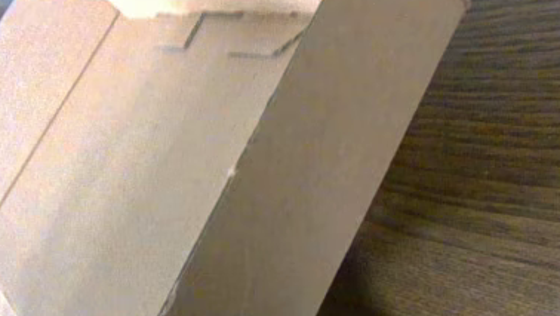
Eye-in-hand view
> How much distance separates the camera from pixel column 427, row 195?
0.164 meters
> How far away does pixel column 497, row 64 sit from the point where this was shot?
0.147 meters
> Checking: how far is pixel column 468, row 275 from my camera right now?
0.150 meters
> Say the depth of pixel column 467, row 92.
0.154 meters
